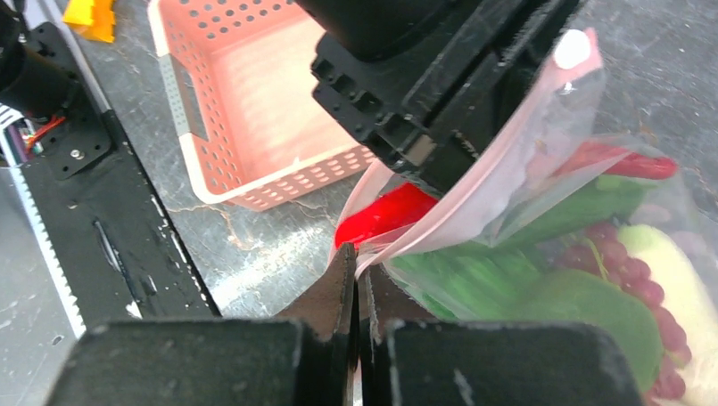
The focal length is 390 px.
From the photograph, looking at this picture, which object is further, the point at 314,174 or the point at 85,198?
the point at 85,198

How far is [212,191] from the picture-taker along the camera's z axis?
0.973ft

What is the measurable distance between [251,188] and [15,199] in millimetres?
315

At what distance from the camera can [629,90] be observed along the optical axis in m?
0.344

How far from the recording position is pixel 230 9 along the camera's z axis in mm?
377

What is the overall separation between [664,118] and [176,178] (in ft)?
1.509

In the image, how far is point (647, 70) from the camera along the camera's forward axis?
346 millimetres

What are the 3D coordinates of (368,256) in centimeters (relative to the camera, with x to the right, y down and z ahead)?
(0.3, 1.8, 12.5)

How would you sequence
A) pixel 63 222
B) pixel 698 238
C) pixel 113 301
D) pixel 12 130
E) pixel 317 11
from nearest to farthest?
pixel 317 11, pixel 698 238, pixel 113 301, pixel 63 222, pixel 12 130

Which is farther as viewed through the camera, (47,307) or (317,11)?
(47,307)

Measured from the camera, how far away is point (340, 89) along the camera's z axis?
0.476ft

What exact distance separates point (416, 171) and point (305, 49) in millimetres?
314

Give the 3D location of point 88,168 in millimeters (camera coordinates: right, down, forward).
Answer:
(-284, -36, 403)

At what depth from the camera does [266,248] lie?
36.0 cm

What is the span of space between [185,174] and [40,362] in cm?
22.2

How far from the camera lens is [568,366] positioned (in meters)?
0.031

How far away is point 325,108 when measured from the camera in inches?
5.91
